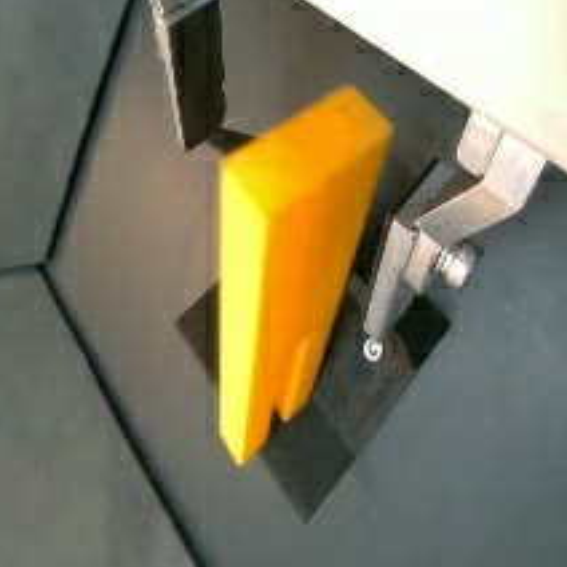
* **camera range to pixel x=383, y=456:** 23.9 cm
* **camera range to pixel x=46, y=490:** 32.4 cm
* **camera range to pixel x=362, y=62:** 22.9 cm
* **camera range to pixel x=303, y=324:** 17.1 cm
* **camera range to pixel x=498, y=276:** 20.4 cm
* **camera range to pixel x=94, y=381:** 35.8 cm
